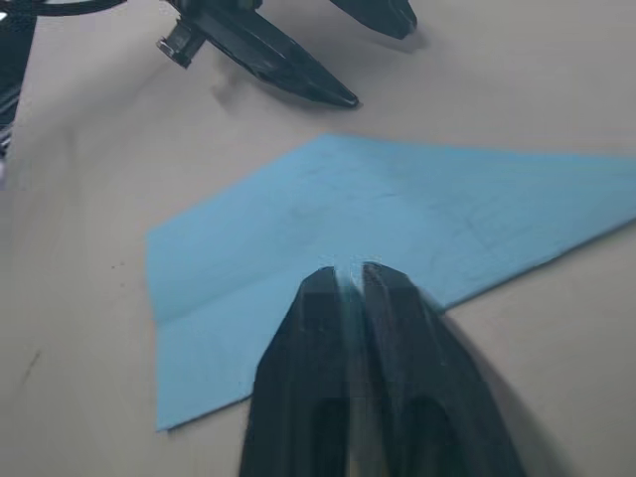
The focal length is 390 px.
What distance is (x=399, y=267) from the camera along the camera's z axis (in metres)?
0.10

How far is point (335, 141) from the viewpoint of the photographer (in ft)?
0.45

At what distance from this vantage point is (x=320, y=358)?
66 mm

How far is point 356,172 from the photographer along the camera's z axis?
12.4 cm

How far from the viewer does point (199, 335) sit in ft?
0.38

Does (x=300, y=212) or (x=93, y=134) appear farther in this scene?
(x=93, y=134)

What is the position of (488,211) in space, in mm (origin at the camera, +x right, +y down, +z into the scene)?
(44, -6, 100)

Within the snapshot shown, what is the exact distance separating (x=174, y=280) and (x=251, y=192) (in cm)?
4.1

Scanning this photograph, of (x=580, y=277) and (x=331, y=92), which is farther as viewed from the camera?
(x=331, y=92)

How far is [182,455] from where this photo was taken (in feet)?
0.33

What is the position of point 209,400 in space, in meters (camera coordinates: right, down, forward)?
(-0.029, 0.044, 0.103)

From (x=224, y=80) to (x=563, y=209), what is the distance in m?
0.16

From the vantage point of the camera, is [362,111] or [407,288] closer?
[407,288]

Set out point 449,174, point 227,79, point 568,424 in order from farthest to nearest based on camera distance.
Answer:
point 227,79
point 449,174
point 568,424

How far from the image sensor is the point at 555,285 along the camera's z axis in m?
0.09

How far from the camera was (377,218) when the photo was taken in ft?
0.37

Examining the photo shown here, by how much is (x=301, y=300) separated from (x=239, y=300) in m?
0.04

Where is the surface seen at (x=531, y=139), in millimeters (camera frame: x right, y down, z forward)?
(59, -27, 106)

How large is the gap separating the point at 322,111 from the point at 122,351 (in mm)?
110

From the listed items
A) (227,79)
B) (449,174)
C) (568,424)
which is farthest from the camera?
(227,79)

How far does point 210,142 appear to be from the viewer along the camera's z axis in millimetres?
170

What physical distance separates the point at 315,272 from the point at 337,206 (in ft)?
0.08

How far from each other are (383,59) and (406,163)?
2.23 inches
